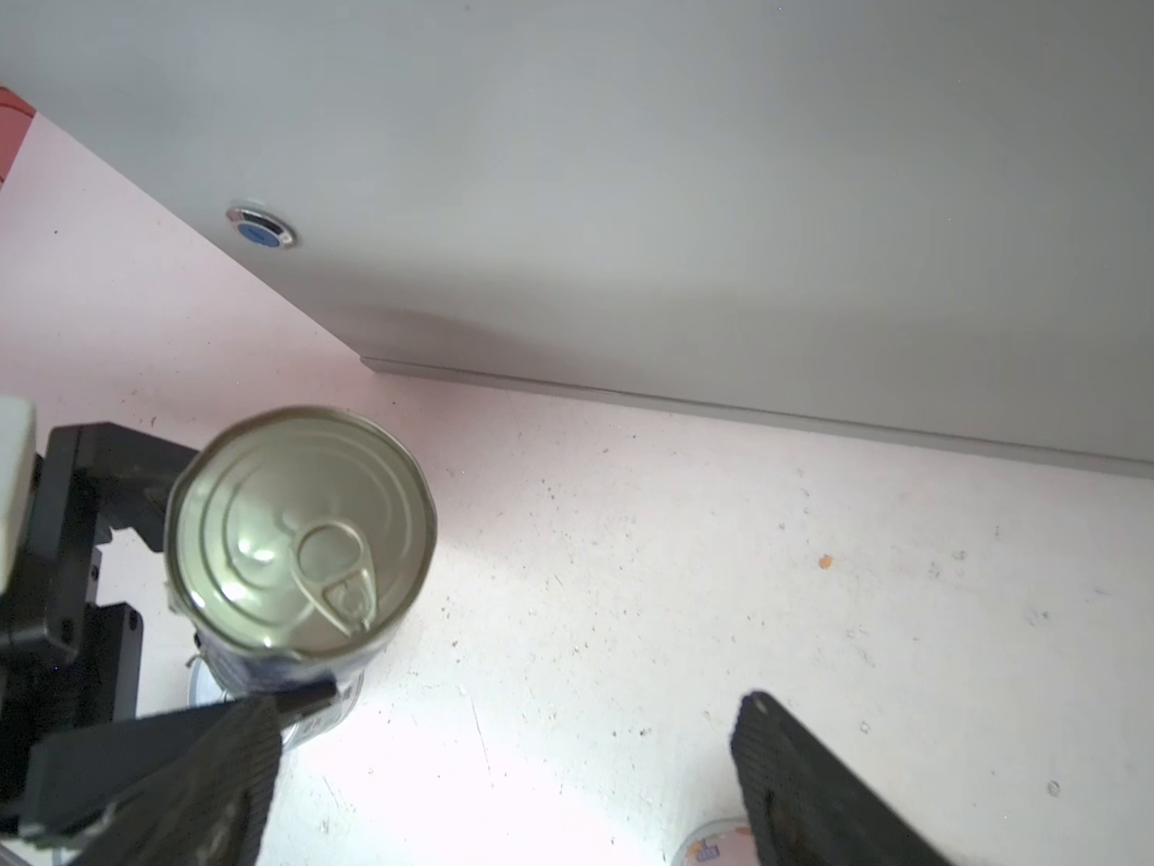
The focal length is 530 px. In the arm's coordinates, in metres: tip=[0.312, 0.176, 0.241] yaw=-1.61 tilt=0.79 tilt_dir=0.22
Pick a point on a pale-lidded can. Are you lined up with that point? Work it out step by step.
Pale-lidded can: pixel (299, 508)
Spot straight below the gripper: (598, 629)
Error right in the image: about -0.069 m
Error up in the image: about 0.042 m
Image right, in the arm's axes = (cos(yaw), sin(yaw)) = (cos(-1.61), sin(-1.61)) = (-0.039, -0.999)
Image up, in the arm's axes = (-sin(yaw), cos(yaw)) = (0.999, -0.039)
Move = error right * image right + error up * image up = -0.069 * (-0.039, -0.999) + 0.042 * (0.999, -0.039) = (0.045, 0.067) m
Target = tip + move = (0.312, 0.176) + (0.045, 0.067) = (0.357, 0.243) m
Distance to move = sqrt(0.045^2 + 0.067^2) = 0.081 m
Lined up (within 0.02 m)? 0.081 >= 0.02, so no
